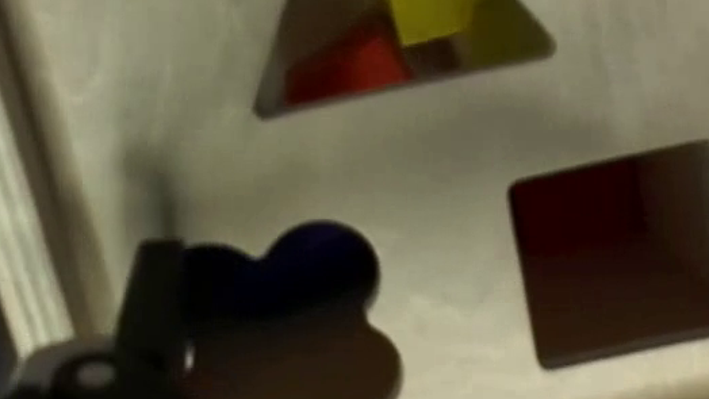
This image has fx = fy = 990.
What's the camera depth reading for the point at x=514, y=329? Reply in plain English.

The camera is separated from the point at x=514, y=329 by 6.7 inches.

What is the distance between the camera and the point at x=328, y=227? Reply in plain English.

The distance from the camera to the point at x=328, y=227 is 6.5 inches.

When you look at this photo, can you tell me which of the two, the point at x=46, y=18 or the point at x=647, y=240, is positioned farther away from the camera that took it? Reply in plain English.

Of the point at x=46, y=18 and the point at x=647, y=240, the one farther from the camera is the point at x=647, y=240.

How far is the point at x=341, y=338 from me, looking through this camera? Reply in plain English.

The point at x=341, y=338 is at a depth of 6.7 inches.

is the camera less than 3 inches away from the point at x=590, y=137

no

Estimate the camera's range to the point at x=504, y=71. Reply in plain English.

The point at x=504, y=71 sits 6.2 inches from the camera.

